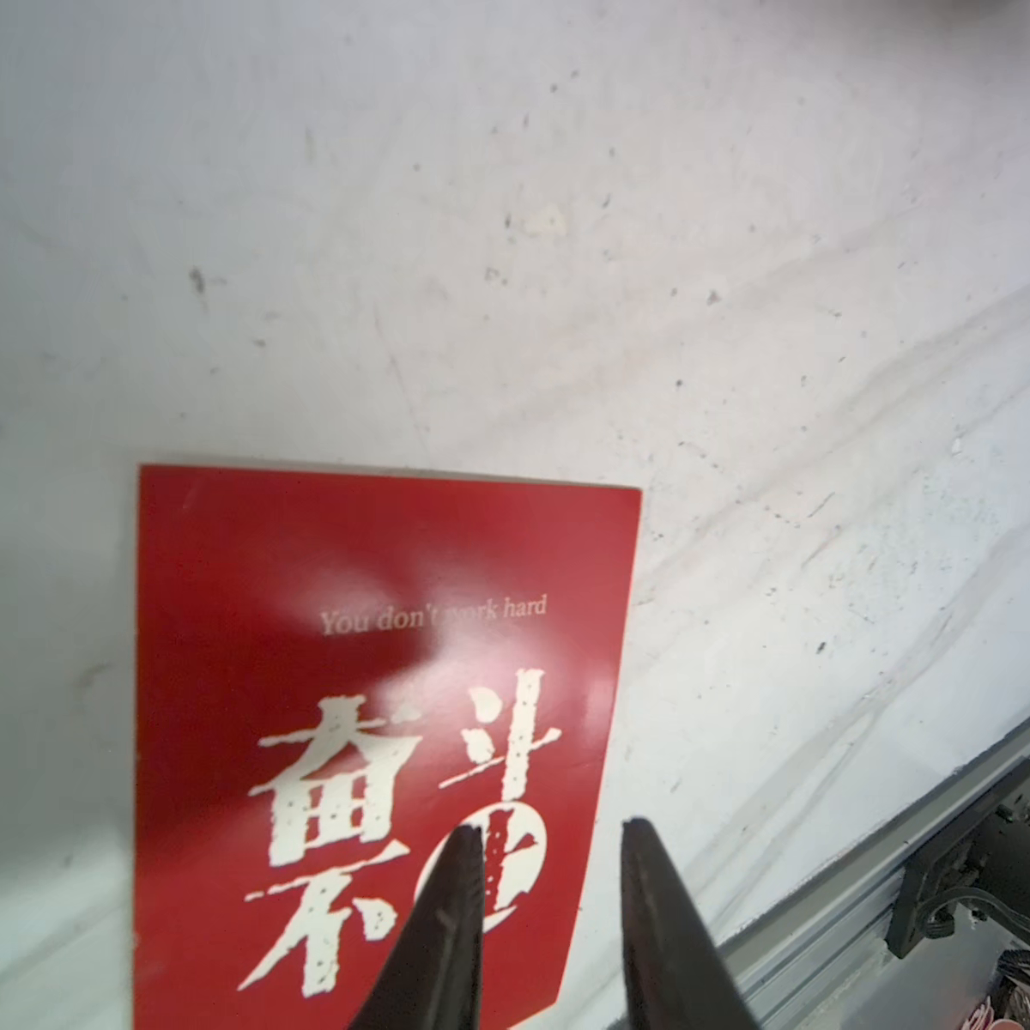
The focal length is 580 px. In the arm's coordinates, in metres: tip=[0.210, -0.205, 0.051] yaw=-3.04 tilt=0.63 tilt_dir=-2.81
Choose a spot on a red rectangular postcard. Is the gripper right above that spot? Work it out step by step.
Red rectangular postcard: pixel (378, 656)
Spot straight below the gripper: (443, 724)
Gap right in the picture ≈ -0.012 m
Gap up in the picture ≈ 0.019 m
Picture right, in the arm's axes = (cos(yaw), sin(yaw)) = (cos(-3.04), sin(-3.04)) = (-0.995, -0.101)
Picture up, in the arm's axes = (-sin(yaw), cos(yaw)) = (0.101, -0.995)
Move = gap right × picture right + gap up × picture up = -0.012 × (-0.995, -0.101) + 0.019 × (0.101, -0.995) = (0.014, -0.018) m
New position = tip + move = (0.210, -0.205) + (0.014, -0.018) = (0.224, -0.223) m
Distance to move = √(0.014² + (-0.018)²) = 0.023 m
Lined up (within 0.02 m)? 0.023 ≥ 0.02, so no
